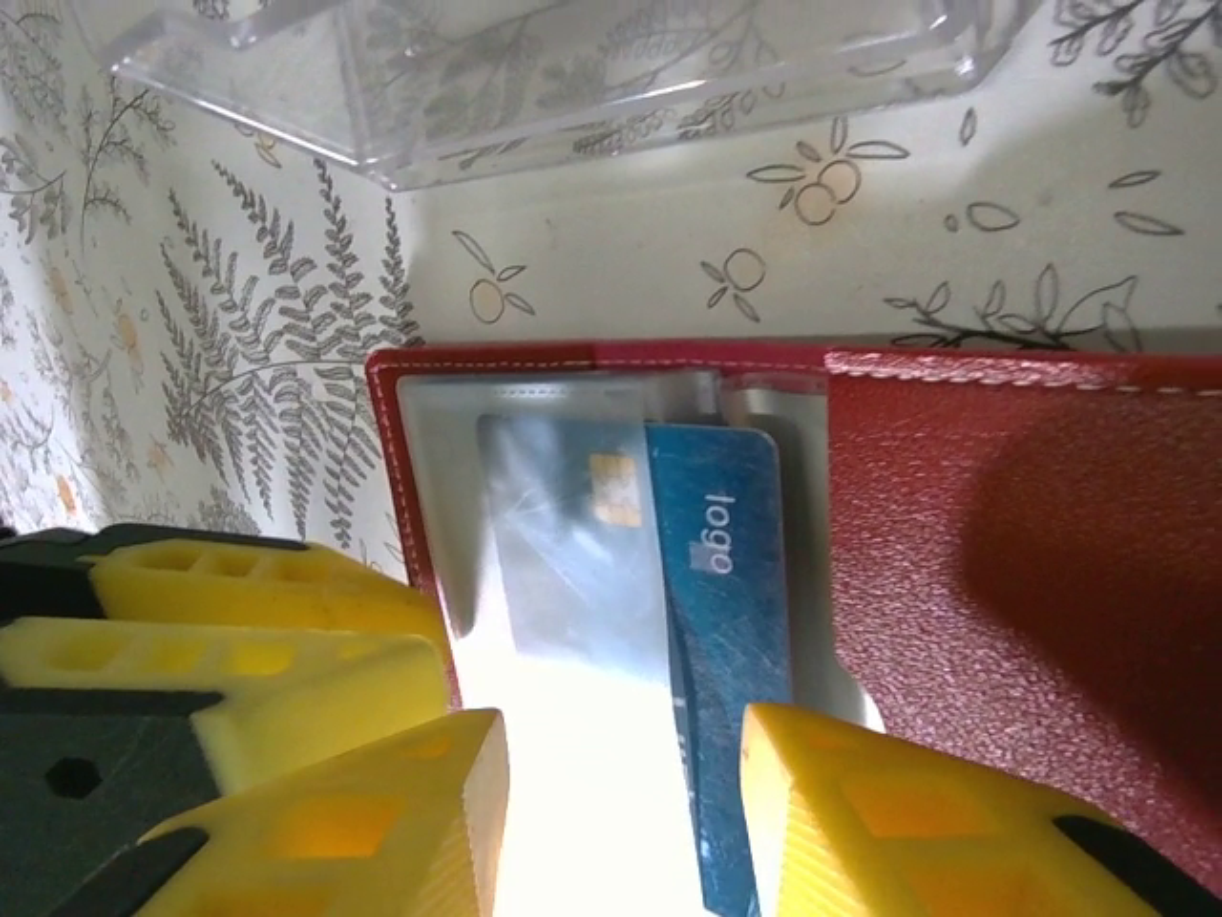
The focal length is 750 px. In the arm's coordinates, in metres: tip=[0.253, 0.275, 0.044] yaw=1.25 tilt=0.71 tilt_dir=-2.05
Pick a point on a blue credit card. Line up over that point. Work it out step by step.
Blue credit card: at (736, 612)
Going straight down, the gripper lands at: (714, 667)
Gap right in the picture ~ 0.003 m
Gap up in the picture ~ 0.010 m
Picture right, in the arm's axes = (cos(yaw), sin(yaw)) = (cos(1.25), sin(1.25)) = (0.315, 0.949)
Picture up, in the arm's axes = (-sin(yaw), cos(yaw)) = (-0.949, 0.315)
Move = gap right * picture right + gap up * picture up = 0.003 * (0.315, 0.949) + 0.010 * (-0.949, 0.315) = (-0.009, 0.006) m
New position = tip + move = (0.253, 0.275) + (-0.009, 0.006) = (0.244, 0.281) m
Distance to move = sqrt((-0.009)**2 + 0.006**2) = 0.011 m
Already lined up (within 0.02 m)? 0.011 < 0.02, so yes
